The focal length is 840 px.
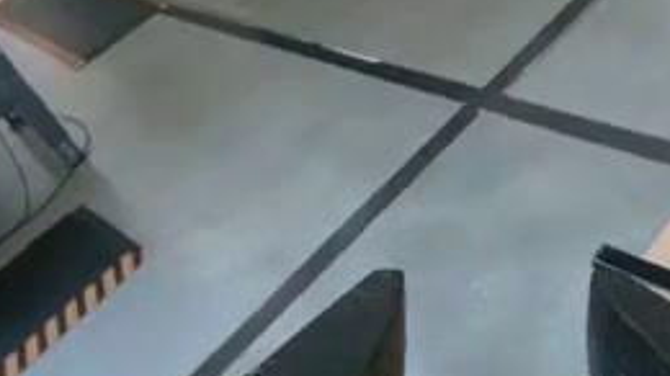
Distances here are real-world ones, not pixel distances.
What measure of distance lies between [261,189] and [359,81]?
50.4 cm

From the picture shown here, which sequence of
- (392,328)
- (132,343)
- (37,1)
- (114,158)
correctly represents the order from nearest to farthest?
(392,328) → (132,343) → (114,158) → (37,1)

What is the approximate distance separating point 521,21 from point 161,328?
140.8cm

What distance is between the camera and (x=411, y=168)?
2.269m

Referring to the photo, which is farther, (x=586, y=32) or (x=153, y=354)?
(x=586, y=32)

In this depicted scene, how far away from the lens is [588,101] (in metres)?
2.158

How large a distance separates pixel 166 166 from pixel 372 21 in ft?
2.866

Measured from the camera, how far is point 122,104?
3287 mm

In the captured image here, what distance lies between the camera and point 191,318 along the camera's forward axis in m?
2.201

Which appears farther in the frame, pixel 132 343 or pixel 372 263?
pixel 132 343

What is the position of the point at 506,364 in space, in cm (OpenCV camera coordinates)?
(34.8, 35.6, 166.8)

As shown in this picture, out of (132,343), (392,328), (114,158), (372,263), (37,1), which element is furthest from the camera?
(37,1)

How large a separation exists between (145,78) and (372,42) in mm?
1017

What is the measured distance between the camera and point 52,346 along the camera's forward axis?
2356mm

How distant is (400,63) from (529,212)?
90.6 centimetres

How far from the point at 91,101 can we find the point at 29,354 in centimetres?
132.3

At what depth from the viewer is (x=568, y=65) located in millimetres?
2313

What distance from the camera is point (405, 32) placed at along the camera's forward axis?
9.256 ft

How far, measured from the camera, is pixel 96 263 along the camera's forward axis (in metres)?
2.555

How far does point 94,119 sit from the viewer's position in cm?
329.5

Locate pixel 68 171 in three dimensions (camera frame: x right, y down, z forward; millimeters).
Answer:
(-933, -62, 3075)

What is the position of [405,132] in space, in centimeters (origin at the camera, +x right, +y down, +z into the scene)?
(20.9, -16.1, 240.3)

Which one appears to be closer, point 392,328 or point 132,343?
point 392,328
